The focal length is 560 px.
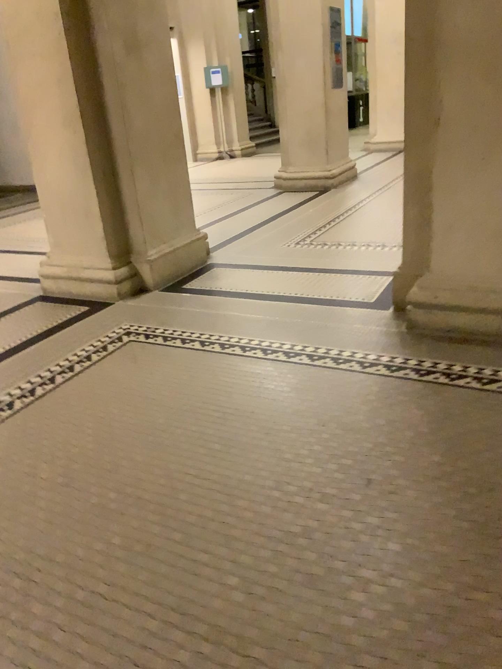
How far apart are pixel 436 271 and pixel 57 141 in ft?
8.25

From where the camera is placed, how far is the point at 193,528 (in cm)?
167

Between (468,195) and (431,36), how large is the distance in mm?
710

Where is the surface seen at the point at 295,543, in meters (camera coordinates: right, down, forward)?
(0.13, 0.61, 1.57)

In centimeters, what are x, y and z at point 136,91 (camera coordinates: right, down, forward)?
(-73, -151, 356)

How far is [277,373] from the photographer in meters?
2.54

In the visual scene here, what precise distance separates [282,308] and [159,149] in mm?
1453

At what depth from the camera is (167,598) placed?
1.43m

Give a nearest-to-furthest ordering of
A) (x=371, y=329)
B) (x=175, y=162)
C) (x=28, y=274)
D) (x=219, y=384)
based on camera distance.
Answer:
(x=219, y=384)
(x=371, y=329)
(x=175, y=162)
(x=28, y=274)

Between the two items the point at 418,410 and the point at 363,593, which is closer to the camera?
the point at 363,593

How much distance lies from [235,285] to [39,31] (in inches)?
77.1

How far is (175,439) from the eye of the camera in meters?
2.13

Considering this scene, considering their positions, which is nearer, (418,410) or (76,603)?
(76,603)

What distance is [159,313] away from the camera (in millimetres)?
3434

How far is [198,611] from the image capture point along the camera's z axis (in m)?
1.39

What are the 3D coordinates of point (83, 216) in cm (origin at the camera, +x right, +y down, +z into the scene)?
(-113, -75, 378)

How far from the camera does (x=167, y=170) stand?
3.90m

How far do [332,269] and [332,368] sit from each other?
1.55 m

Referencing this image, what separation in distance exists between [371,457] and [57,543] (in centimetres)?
104

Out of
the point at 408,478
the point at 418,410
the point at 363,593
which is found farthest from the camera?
the point at 418,410

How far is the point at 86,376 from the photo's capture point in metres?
2.75

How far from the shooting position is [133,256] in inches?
148

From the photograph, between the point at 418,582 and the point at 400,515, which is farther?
the point at 400,515
